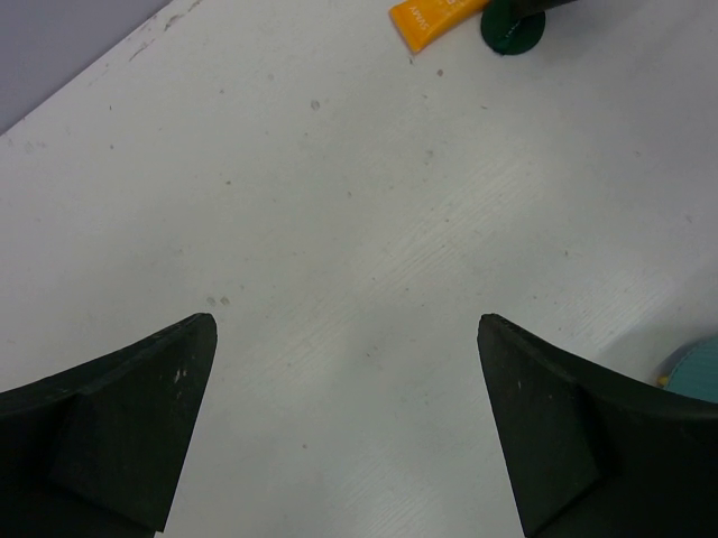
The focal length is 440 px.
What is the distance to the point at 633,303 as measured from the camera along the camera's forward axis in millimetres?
341

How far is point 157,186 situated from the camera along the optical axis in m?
0.37

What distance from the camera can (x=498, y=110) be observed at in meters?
0.36

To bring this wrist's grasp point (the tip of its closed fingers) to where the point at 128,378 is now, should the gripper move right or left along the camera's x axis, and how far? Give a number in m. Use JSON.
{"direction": "left", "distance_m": 0.045}

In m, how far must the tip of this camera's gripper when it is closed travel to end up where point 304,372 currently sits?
0.21

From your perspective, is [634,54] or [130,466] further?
[634,54]

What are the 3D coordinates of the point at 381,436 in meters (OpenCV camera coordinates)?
(0.016, 0.126, 0.342)

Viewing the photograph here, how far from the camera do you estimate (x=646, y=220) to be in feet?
1.14

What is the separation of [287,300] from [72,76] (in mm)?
277

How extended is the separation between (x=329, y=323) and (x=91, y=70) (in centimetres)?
30.5

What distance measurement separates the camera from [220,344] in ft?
1.16

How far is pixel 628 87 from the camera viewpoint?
356 mm

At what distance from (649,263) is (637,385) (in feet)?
1.03

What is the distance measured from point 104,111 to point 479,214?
1.088 feet

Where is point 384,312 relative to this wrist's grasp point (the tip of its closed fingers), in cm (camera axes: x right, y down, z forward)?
(2.4, 1.3, 20.1)

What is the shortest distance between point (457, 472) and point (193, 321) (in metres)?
0.28

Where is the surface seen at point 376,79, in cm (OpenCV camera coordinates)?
(1.2, -16.5, 36.7)

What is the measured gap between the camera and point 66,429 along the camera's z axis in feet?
0.25

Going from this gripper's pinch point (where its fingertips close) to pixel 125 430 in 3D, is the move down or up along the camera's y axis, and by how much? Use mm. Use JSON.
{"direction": "down", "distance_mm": 18}

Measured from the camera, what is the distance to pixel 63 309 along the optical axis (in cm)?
36.3

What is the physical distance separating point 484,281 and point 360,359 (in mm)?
116

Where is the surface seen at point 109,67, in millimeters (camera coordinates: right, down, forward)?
(-221, -181, 379)

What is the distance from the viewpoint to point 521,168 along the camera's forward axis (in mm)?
355
